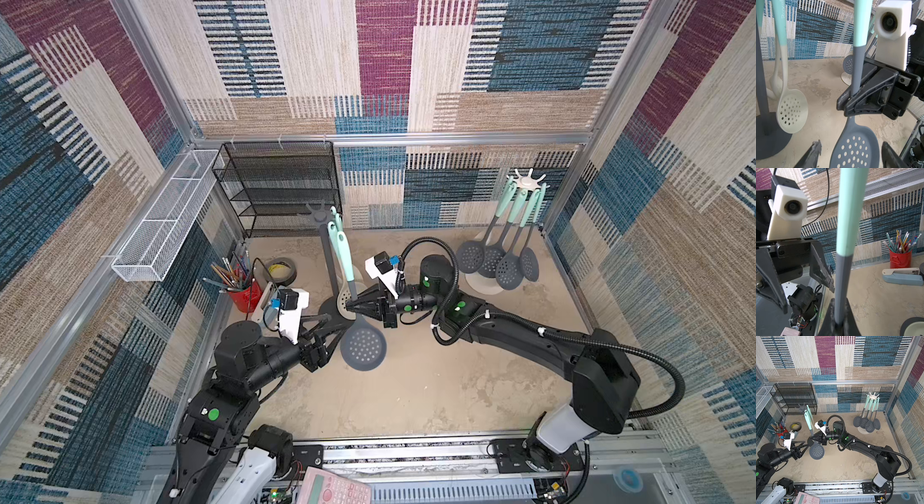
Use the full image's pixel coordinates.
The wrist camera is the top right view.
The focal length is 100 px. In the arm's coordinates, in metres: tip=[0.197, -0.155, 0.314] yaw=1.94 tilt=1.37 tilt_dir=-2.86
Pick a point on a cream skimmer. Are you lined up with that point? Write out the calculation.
Cream skimmer: at (791, 109)
Spot straight below the gripper: (833, 165)
Error right in the image ≈ -0.099 m
Error up in the image ≈ 0.130 m
Image right, in the arm's axes = (cos(yaw), sin(yaw)) = (cos(1.94), sin(1.94)) = (-0.361, 0.933)
Image up, in the arm's axes = (-sin(yaw), cos(yaw)) = (-0.933, -0.361)
Move = error right × image right + error up × image up = -0.099 × (-0.361, 0.933) + 0.130 × (-0.933, -0.361) = (-0.086, -0.139) m
Target = tip + move = (0.197, -0.155) + (-0.086, -0.139) = (0.111, -0.294) m
Distance to move = √((-0.086)² + (-0.139)²) = 0.163 m
Lined up (within 0.02 m)? 0.163 ≥ 0.02, so no
